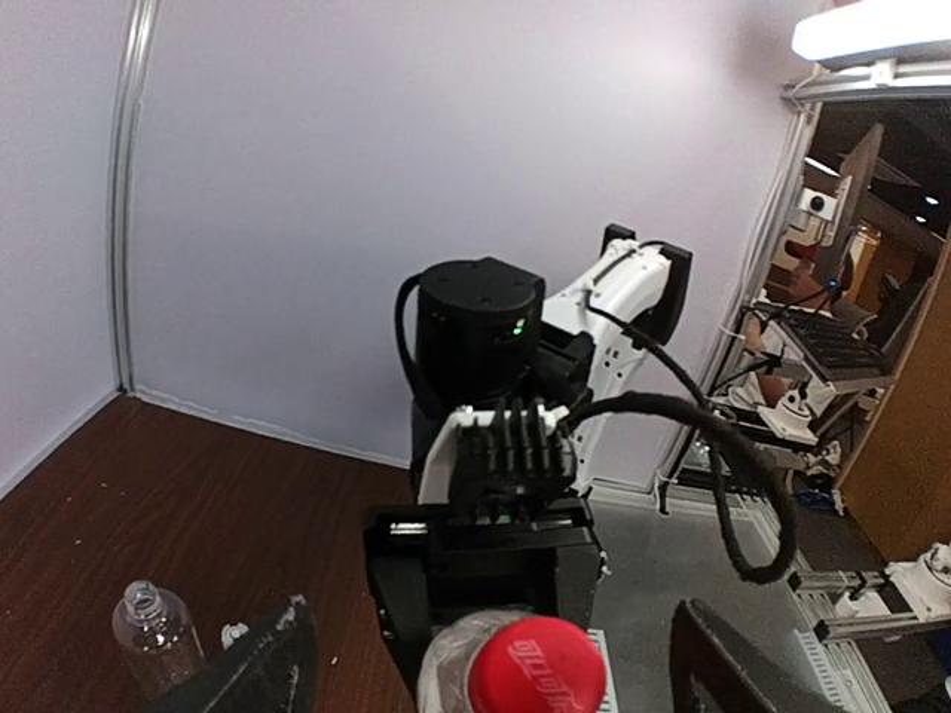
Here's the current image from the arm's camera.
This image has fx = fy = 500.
For the red cap at (x=540, y=667) to get to the bottle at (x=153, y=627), it must be dragged across the image to the left.
the depth move for the red cap at (x=540, y=667) to reach the bottle, relative to the camera, is farther
